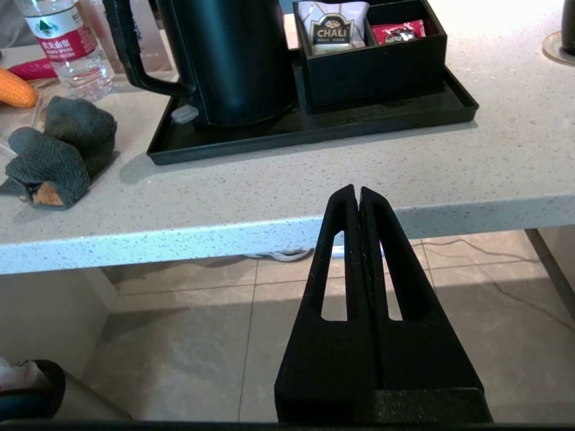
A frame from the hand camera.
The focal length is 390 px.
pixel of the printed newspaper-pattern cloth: No printed newspaper-pattern cloth in view
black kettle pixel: (227, 57)
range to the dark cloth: 41.2 cm
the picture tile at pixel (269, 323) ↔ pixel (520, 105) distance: Not in view
